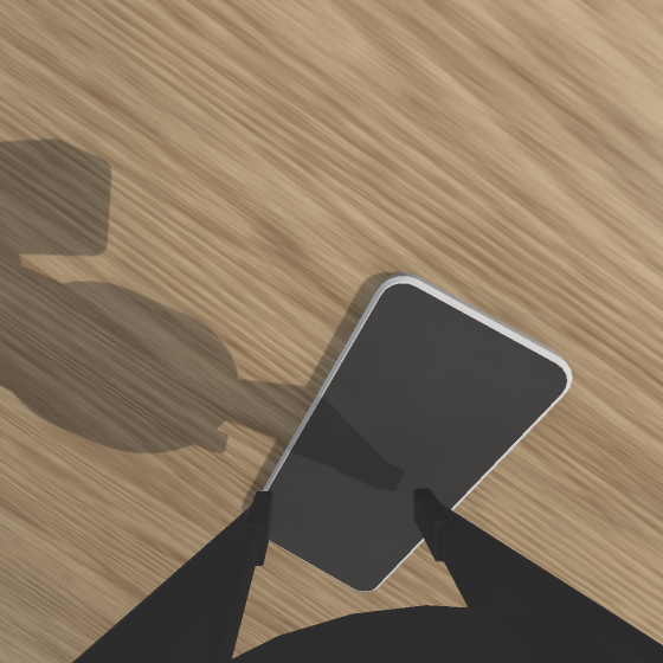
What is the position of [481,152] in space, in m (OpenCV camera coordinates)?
(0.044, -0.053, 0.112)

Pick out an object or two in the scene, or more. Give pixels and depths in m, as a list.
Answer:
- phone [405, 427]: 0.143 m

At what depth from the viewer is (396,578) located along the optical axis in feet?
0.61

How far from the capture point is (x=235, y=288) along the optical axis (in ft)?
0.48

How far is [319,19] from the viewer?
0.11 meters

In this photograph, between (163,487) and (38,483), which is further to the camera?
(38,483)

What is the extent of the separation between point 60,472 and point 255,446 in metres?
0.13

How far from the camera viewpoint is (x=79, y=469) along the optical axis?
0.696 ft

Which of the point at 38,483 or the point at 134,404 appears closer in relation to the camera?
the point at 134,404

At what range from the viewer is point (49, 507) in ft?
0.77

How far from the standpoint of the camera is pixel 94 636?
284 mm

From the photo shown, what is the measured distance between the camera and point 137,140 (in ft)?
0.44

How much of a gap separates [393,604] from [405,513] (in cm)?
7.3

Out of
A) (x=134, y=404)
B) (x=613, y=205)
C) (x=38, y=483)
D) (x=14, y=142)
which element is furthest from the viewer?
(x=38, y=483)

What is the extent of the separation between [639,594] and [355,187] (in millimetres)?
201

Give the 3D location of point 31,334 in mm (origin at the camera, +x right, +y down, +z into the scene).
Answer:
(-145, 1, 182)

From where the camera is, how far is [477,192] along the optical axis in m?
0.12

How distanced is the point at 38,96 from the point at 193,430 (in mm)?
146
